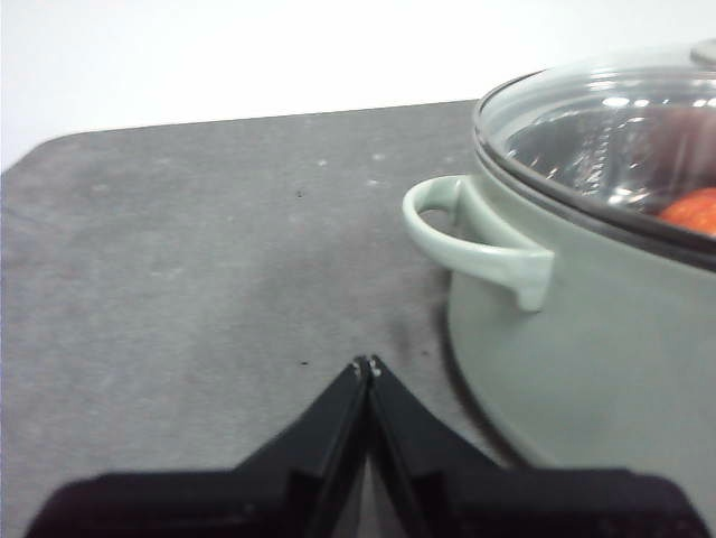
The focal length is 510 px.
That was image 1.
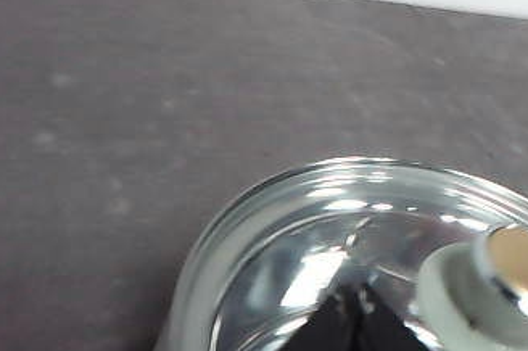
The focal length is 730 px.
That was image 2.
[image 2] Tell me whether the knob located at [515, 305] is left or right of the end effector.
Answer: right
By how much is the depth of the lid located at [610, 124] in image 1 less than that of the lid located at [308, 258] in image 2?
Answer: 1.9 inches
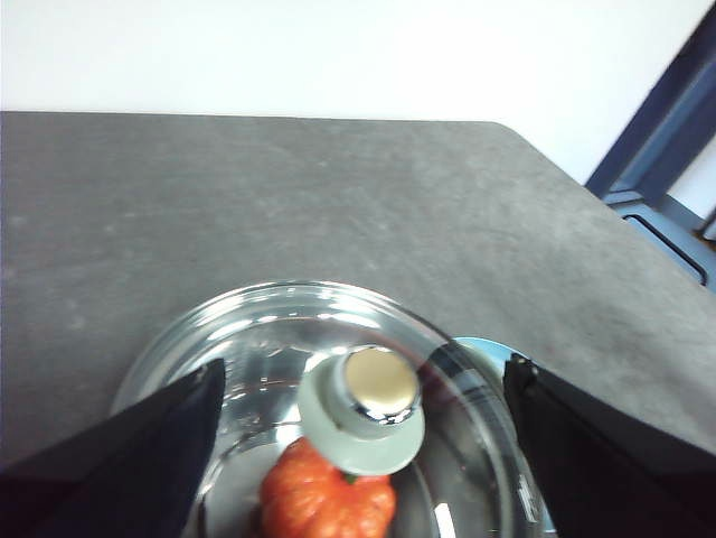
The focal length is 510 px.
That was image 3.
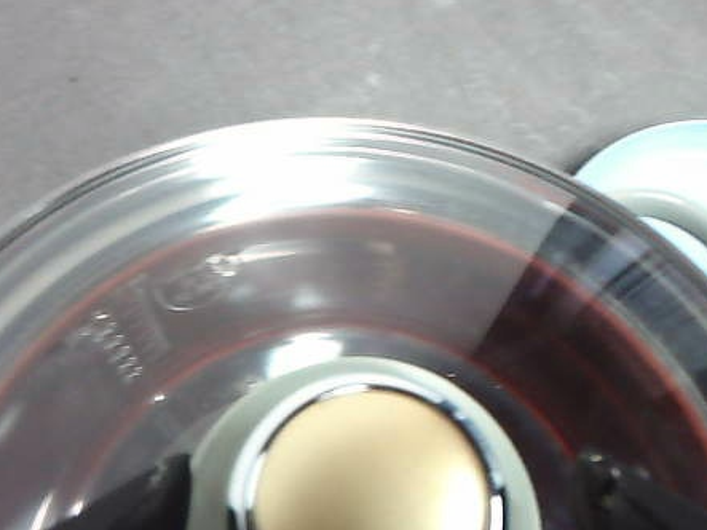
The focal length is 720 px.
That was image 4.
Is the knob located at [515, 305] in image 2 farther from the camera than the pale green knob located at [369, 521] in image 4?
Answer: yes
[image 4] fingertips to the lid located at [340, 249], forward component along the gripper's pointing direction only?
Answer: roughly 4.0 inches
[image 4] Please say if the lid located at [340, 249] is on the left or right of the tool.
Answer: left
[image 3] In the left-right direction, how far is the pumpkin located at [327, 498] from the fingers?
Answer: left 0.8 inches
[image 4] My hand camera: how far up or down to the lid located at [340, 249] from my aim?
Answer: up 0.7 inches
